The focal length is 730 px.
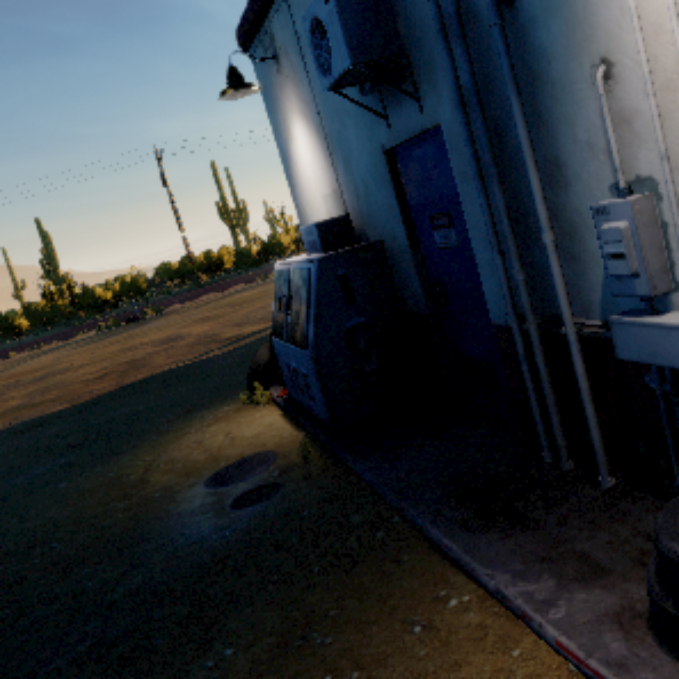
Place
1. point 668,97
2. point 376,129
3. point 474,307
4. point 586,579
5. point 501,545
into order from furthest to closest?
point 376,129 → point 474,307 → point 501,545 → point 586,579 → point 668,97

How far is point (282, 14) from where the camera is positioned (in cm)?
719

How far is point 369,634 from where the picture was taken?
11.3ft

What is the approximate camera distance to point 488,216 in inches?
165

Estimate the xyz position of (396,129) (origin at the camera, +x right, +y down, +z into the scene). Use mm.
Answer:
(452, -1566, 5379)

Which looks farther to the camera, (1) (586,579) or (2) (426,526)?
(2) (426,526)

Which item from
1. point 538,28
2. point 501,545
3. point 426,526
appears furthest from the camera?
point 426,526

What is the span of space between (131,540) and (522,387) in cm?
330

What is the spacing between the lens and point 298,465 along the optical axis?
6279 millimetres

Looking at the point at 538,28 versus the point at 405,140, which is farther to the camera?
the point at 405,140

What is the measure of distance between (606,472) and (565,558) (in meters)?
0.72

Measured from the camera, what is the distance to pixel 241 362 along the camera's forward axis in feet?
44.4

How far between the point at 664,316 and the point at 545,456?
163cm

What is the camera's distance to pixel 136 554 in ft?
18.3

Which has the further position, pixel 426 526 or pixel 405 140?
pixel 405 140

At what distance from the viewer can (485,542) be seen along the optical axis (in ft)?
12.2

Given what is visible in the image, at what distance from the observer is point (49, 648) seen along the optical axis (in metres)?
4.62

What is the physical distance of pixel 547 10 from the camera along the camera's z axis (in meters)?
3.26

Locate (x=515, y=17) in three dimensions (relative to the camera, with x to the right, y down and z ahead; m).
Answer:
(0.88, -1.59, 3.51)

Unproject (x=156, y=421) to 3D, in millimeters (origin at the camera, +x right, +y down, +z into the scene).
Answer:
(-2479, 1135, 10521)

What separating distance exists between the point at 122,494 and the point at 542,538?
496 cm

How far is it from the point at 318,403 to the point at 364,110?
8.55 feet

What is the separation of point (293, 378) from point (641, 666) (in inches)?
214
